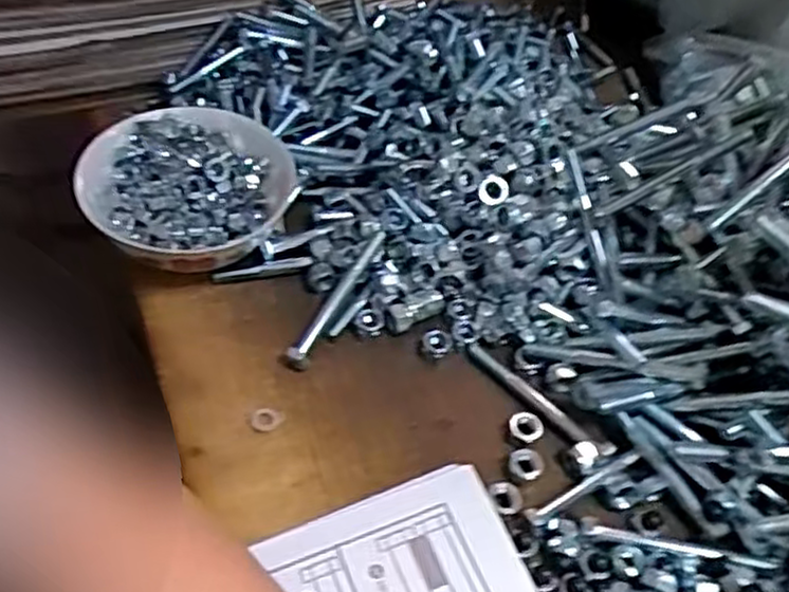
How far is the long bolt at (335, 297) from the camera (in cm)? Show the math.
Endpoints: (380, 229), (291, 366)
Real size ≈ 10.3 cm
Size in the image = √((380 - 291)² + (366 - 229)²) = 163 px
Focal length ≈ 790 px
Distance from the camera = focal length × real size / size in the image = 790 × 10.3 / 163 = 49.9 cm
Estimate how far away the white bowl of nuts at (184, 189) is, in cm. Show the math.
Endpoints: (72, 183), (298, 183)
Real size ≈ 14.5 cm
Size in the image = 298 - 72 = 226 px
Distance from the camera = focal length × real size / size in the image = 790 × 14.5 / 226 = 50.7 cm
